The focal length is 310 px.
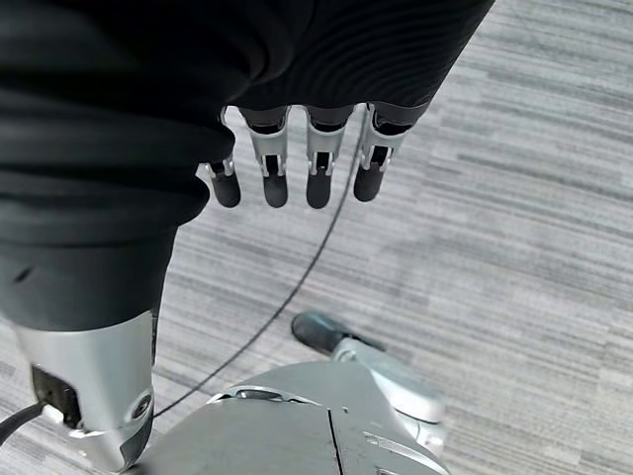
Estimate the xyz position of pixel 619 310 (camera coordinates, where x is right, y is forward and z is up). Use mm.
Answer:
(523, 505, -94)

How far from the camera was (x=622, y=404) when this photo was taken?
48.0cm

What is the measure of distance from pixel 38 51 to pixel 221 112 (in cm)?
2.9

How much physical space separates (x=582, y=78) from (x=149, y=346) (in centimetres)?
82.9

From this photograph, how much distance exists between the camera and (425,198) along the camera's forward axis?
576mm

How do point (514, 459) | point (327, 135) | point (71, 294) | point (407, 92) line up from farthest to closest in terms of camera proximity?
point (514, 459), point (327, 135), point (407, 92), point (71, 294)

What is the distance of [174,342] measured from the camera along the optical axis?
0.586 meters

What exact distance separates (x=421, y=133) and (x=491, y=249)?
251 mm

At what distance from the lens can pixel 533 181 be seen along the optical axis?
56.0 cm

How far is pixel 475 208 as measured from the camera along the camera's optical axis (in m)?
0.564

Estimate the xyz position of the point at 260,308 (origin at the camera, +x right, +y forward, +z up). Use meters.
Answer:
(-0.074, 0.575, -0.102)

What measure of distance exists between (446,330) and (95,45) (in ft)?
1.927

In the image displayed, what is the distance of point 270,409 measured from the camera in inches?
6.02

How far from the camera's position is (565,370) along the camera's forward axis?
50.0 centimetres

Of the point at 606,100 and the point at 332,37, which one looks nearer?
the point at 332,37

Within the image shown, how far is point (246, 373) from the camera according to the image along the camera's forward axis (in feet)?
1.836

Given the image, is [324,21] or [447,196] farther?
[447,196]

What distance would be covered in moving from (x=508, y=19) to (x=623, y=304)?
0.567 m

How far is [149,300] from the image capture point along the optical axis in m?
0.064

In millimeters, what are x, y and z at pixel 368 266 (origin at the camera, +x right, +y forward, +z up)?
(123, 565, -25)

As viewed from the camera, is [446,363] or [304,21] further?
[446,363]

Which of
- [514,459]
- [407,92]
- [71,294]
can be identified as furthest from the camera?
[514,459]

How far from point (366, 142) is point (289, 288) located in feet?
1.480
